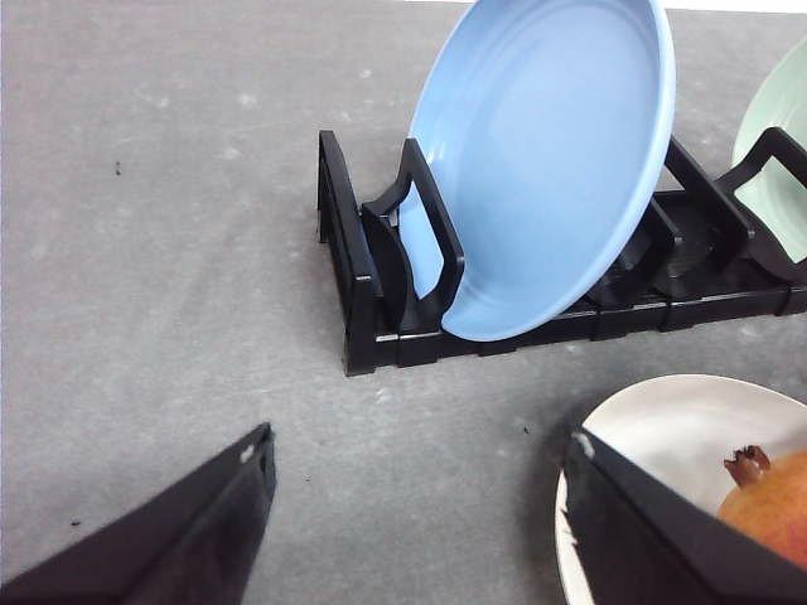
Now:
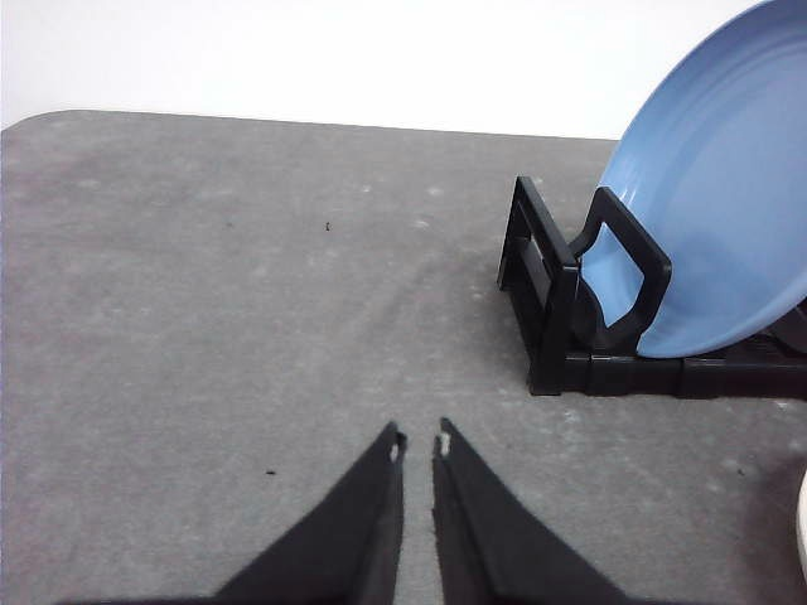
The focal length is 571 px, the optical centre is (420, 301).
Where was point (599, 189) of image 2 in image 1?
[408, 141]
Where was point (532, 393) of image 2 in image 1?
[347, 375]
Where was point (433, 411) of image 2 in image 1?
[246, 415]
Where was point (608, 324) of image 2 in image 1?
[418, 294]
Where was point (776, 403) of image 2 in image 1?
[566, 347]
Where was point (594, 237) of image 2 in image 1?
[406, 191]
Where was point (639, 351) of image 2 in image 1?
[444, 323]
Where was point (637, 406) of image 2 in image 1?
[444, 372]
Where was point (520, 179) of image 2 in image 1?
[321, 134]
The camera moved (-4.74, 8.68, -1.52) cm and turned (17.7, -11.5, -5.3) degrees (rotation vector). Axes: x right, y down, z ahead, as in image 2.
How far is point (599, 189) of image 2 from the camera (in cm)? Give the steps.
Same point in image 1: (408, 141)
Lens distortion: small
Corrected for the turn = (408, 141) rotated by (-17.7, 11.5, 5.3) degrees = (529, 325)
Shift in y = 325 - 189 = 136 px
Pixels from centre = 325 - 301 = 24 px
Depth = (focal length * move down - pixels from centre * move ahead) / shift = (571 * 8.68 - 24 * (-1.52)) / 136 = (4956.28 - (-36.48)) / 136 = 4992.76 / 136 = 36.7 cm
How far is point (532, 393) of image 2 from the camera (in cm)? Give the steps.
Same point in image 1: (347, 375)
Lens distortion: small
Corrected for the turn = (347, 375) rotated by (-17.7, 11.5, 5.3) degrees = (446, 565)
Shift in y = 565 - 393 = 172 px
Pixels from centre = 565 - 301 = 264 px
Depth = (focal length * move down - pixels from centre * move ahead) / shift = (571 * 8.68 - 264 * (-1.52)) / 172 = (4956.28 - (-401.28)) / 172 = 5357.56 / 172 = 31.1 cm
